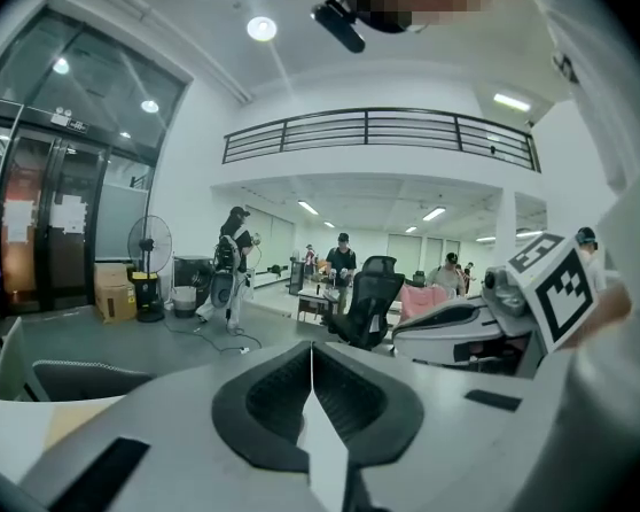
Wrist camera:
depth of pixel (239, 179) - 123 in
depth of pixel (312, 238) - 219 in
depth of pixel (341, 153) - 97 in
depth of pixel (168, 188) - 94 in
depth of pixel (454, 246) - 182 in
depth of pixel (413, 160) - 85 in
